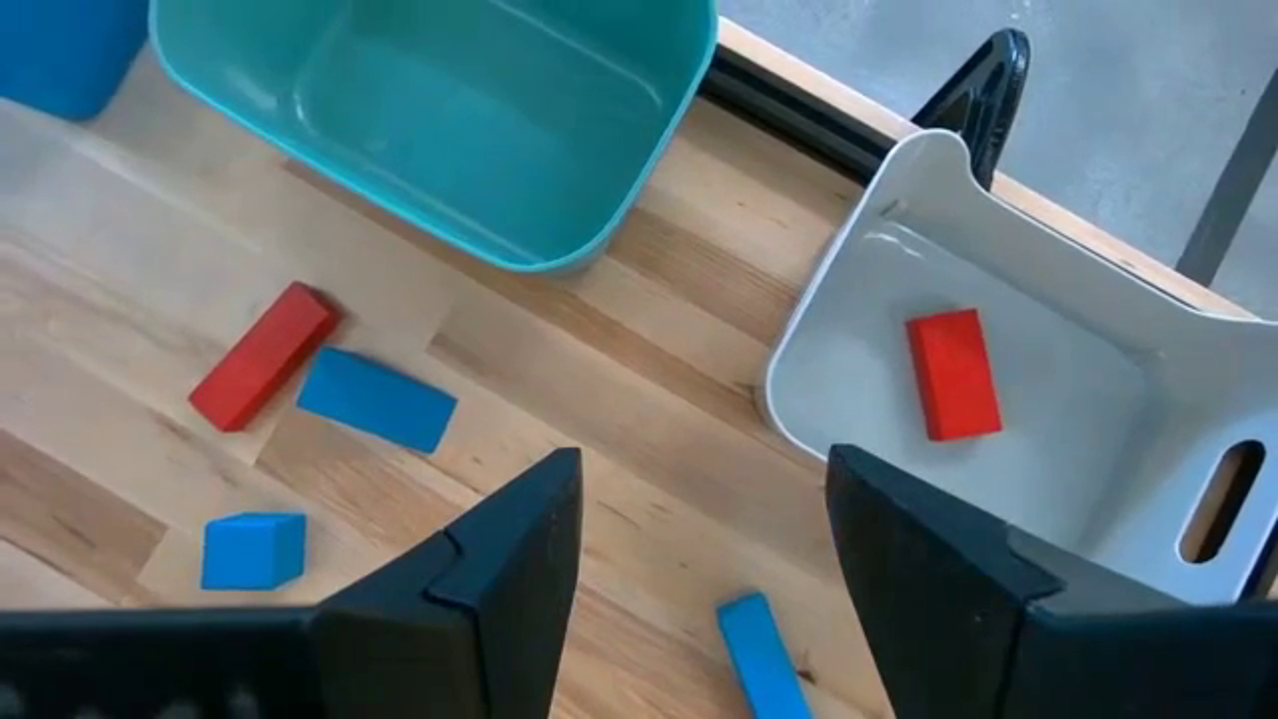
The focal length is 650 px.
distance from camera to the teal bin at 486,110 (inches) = 13
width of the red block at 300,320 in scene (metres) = 0.03
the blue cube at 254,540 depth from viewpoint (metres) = 0.29
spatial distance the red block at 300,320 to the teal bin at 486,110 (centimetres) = 14
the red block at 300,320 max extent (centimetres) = 8
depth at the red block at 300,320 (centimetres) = 31
